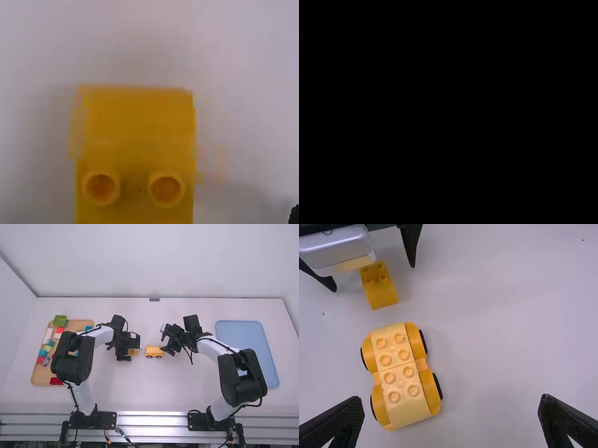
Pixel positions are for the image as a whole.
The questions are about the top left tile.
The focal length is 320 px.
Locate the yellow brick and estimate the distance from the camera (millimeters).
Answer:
(135,130), 81 millimeters

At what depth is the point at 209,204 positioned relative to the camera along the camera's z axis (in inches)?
4.08

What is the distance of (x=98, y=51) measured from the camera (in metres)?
0.10

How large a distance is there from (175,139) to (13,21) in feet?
0.20

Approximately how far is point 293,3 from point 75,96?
0.236 ft

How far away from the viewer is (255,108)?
0.10m

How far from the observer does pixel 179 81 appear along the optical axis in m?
0.10

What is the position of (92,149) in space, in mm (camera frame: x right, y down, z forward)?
(-15, 9, 79)

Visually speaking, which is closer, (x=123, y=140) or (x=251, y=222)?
(x=123, y=140)

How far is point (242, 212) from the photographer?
0.342ft

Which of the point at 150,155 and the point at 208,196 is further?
the point at 208,196

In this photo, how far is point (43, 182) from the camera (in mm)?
102

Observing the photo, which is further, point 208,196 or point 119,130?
point 208,196

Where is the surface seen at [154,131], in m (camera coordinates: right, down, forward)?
(0.001, 0.005, 0.082)

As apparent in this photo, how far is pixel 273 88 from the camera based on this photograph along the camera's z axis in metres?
0.10

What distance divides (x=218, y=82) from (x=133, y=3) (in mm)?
36

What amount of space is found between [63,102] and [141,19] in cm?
3.5

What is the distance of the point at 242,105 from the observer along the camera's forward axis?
10.0 centimetres
